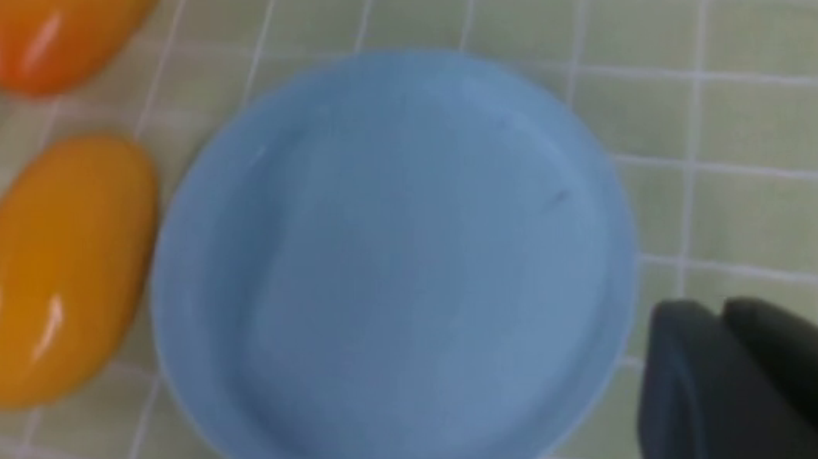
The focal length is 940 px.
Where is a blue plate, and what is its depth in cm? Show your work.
Position in the image: (396, 274)
Edges: (152, 282), (636, 282)
Size in the image = 636 - 152 = 484 px
Real size ≈ 19.0 cm
Depth = focal length * real size / size in the image = 940 * 19.0 / 484 = 36.9 cm
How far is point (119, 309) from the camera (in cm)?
38.1
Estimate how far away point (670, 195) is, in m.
0.370
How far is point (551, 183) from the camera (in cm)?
38.2
